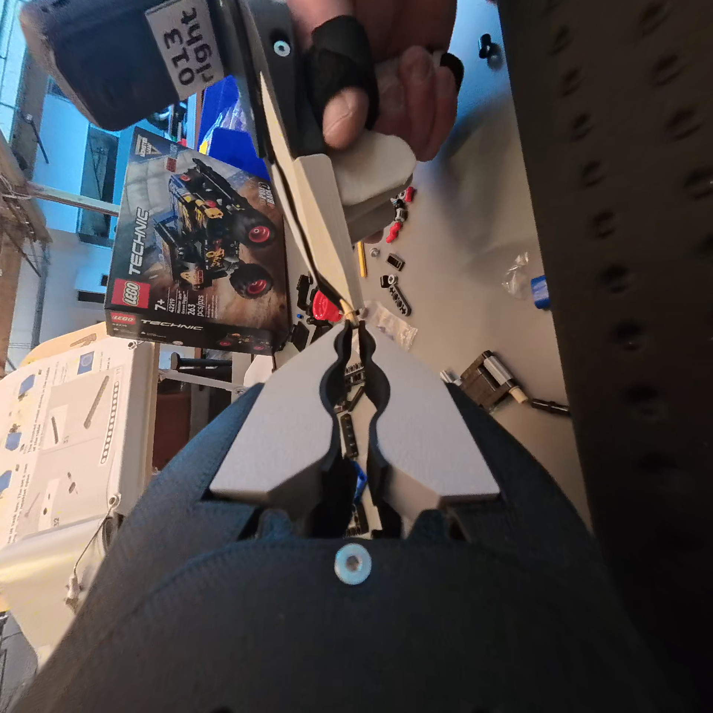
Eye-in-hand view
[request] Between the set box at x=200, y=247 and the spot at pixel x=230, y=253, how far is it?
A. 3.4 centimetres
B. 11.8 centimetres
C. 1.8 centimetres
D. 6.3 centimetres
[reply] A
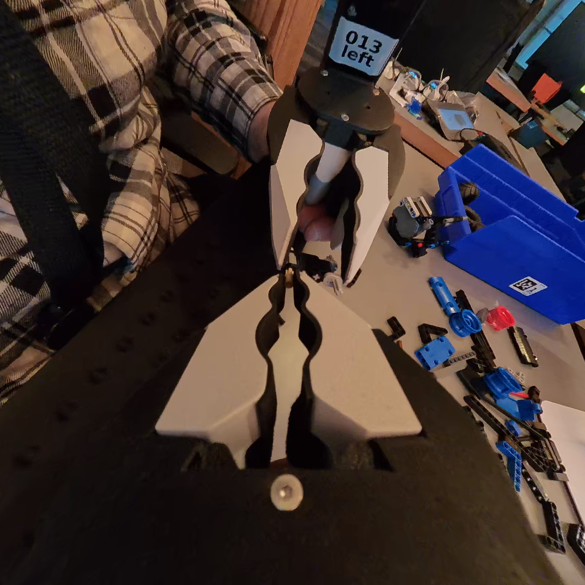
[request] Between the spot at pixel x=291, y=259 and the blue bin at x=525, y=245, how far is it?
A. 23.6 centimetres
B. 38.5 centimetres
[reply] B
